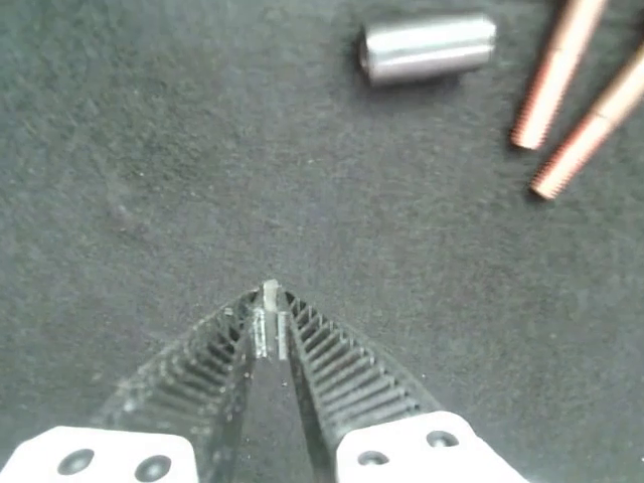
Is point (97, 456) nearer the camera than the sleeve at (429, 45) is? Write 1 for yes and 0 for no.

1

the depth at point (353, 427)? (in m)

Point (353, 427) lies at roughly 0.081 meters from the camera.

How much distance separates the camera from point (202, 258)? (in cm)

Point (202, 258) has a depth from the camera of 15.6 centimeters.

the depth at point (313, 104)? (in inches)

The camera is separated from point (313, 104) by 5.6 inches.

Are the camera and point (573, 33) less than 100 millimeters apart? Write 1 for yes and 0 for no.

0

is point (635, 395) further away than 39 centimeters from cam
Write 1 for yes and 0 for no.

0

